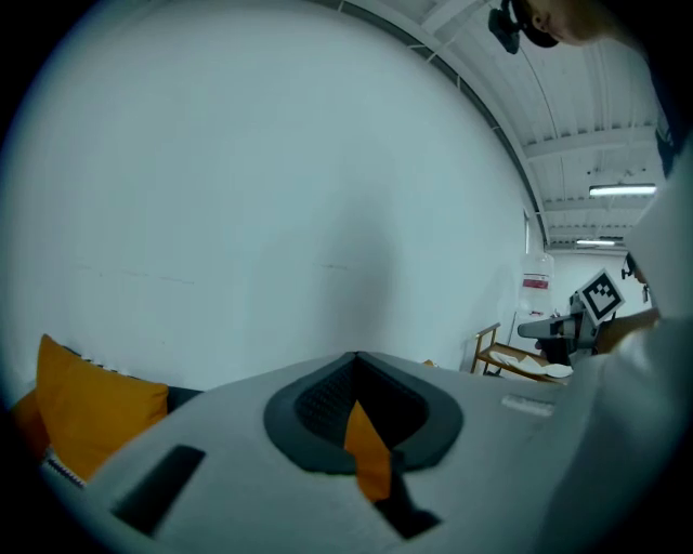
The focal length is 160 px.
Question: How far does the camera sit from pixel (276,280)?
a) 61.1 inches
b) 30.2 inches
c) 7.4 inches
d) 14.9 inches
Answer: d)

Question: How far does the camera sit from pixel (291,247)?
a) 4.2 inches
b) 15.4 inches
c) 8.0 inches
d) 29.3 inches
Answer: b)

Question: How far does the camera sit from pixel (231,197)?
a) 5.8 inches
b) 12.6 inches
c) 59.3 inches
d) 27.3 inches
Answer: b)

Question: How far does the camera sit from pixel (343,342)?
a) 18.2 inches
b) 10.3 inches
Answer: a)

